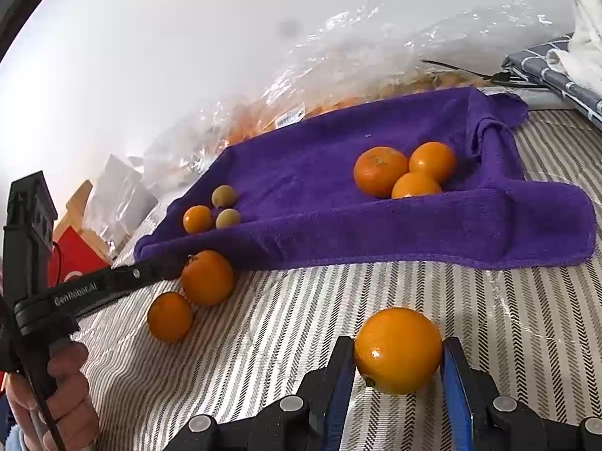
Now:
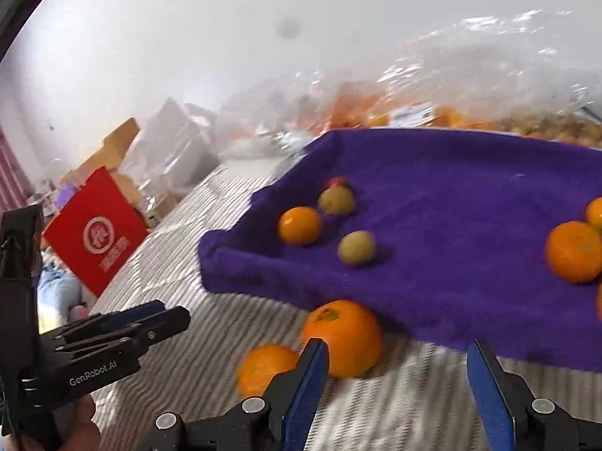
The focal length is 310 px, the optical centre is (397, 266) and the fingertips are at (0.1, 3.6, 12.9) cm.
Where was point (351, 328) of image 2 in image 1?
[208, 267]
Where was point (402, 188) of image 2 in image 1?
[274, 173]
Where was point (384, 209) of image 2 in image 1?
[259, 193]
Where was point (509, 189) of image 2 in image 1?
[356, 147]
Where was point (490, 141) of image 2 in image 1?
[343, 114]
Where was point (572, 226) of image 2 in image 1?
[374, 150]
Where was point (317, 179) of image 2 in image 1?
[215, 185]
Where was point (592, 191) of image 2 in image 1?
[430, 125]
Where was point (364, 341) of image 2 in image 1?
[219, 275]
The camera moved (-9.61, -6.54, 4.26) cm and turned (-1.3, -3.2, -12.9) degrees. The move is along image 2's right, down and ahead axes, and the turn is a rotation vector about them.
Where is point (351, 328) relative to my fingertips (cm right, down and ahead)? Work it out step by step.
Match in image 1: (208, 267)
Lens distortion: too large to triangulate
Estimated depth ~ 15.1 cm
Right of the camera = (x - centre x) * depth / focal length = (351 - 397) * 15.1 / 310 = -2.2 cm
Down from the camera = (y - centre y) * depth / focal length = (328 - 266) * 15.1 / 310 = 3.0 cm
From the fingertips = (right, down, depth) - fingertips = (-2.2, 3.0, 15.1) - (0.1, 3.6, 12.9) = (-2.3, -0.6, 2.2) cm
Between the fingers? no
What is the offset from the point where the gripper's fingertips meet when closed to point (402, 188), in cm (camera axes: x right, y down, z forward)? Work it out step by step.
Match in image 1: (274, 173)
Lens distortion: too large to triangulate
Estimated depth ~ 27.7 cm
Right of the camera = (x - centre x) * depth / focal length = (402 - 397) * 27.7 / 310 = 0.4 cm
Down from the camera = (y - centre y) * depth / focal length = (188 - 266) * 27.7 / 310 = -7.0 cm
From the fingertips = (right, down, depth) - fingertips = (0.4, -7.0, 27.7) - (0.1, 3.6, 12.9) = (0.3, -10.6, 14.8) cm
Between the fingers? no
